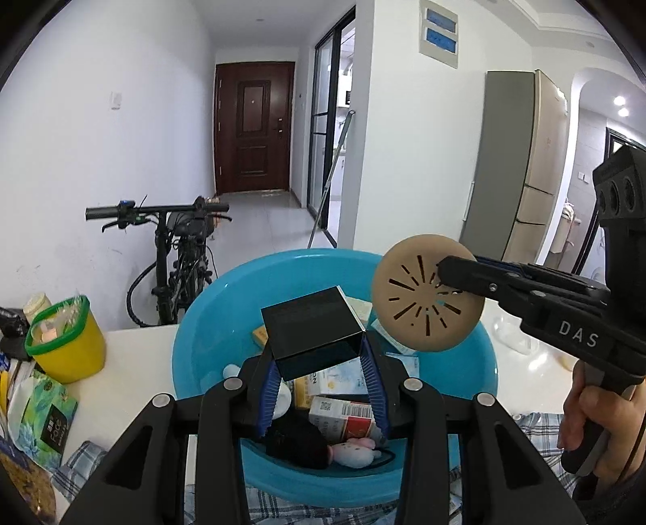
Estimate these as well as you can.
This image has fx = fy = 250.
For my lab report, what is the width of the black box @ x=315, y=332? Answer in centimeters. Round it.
Roughly 4 centimeters.
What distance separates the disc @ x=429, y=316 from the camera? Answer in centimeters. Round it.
Roughly 15 centimeters from the viewpoint.
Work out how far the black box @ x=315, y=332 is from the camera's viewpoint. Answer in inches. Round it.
I'd estimate 4 inches.
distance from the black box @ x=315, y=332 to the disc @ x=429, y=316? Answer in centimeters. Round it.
Looks like 9 centimeters.
